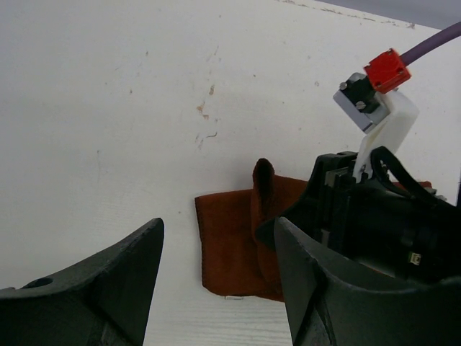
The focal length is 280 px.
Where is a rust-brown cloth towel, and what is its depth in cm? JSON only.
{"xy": [239, 267], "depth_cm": 33.2}
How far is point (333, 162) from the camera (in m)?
0.202
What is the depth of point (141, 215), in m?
0.334
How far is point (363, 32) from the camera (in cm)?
47.2
